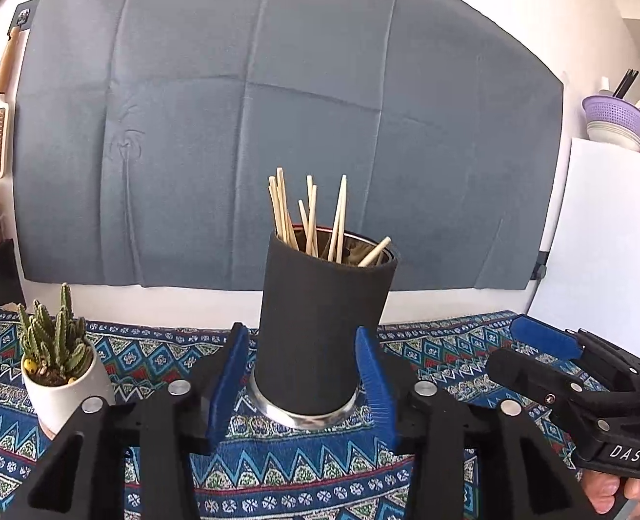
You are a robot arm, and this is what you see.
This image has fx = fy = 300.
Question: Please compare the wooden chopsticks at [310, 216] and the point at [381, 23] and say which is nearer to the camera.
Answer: The wooden chopsticks at [310, 216]

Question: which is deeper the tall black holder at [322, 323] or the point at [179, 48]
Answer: The point at [179, 48]

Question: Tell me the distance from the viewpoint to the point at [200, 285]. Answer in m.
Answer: 0.434 metres

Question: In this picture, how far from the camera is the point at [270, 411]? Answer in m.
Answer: 0.255 metres

